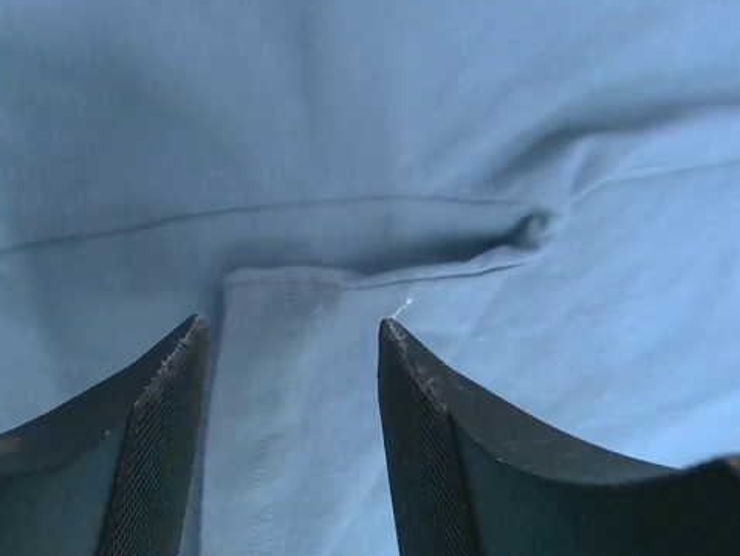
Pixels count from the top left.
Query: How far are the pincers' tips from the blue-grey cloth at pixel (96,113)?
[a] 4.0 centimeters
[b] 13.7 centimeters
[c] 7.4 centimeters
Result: [c]
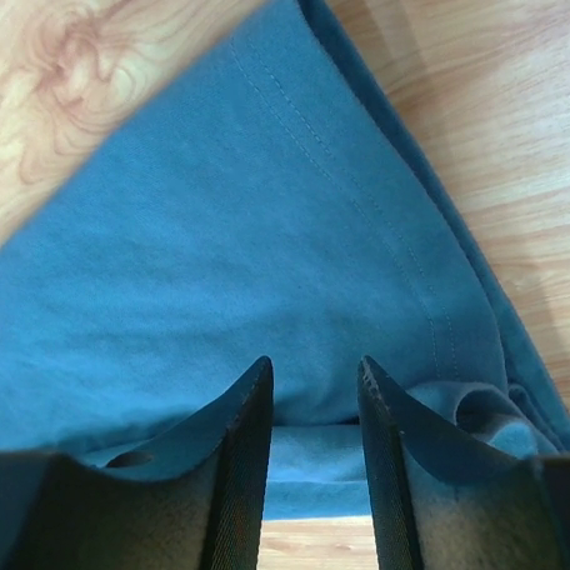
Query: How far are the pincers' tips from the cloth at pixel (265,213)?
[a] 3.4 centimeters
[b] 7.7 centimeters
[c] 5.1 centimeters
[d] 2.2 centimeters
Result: [c]
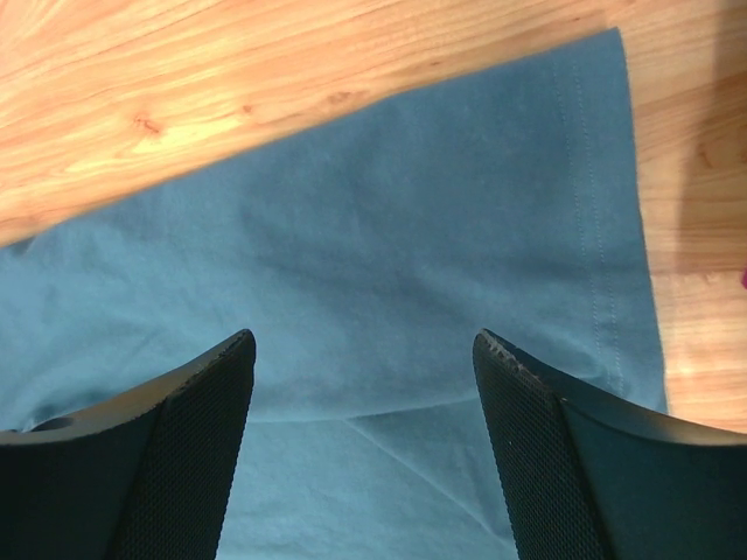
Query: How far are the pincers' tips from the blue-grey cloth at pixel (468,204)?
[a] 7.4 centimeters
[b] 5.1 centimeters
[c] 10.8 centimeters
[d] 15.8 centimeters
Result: [a]
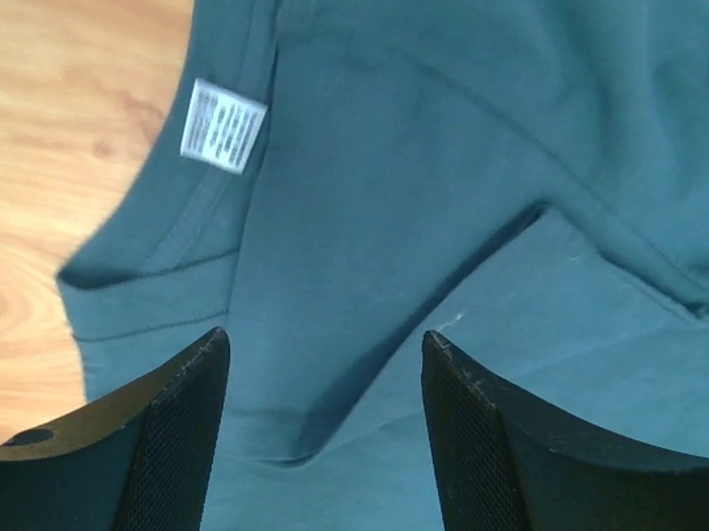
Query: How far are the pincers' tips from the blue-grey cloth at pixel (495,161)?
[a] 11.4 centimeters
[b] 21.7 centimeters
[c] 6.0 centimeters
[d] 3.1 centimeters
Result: [a]
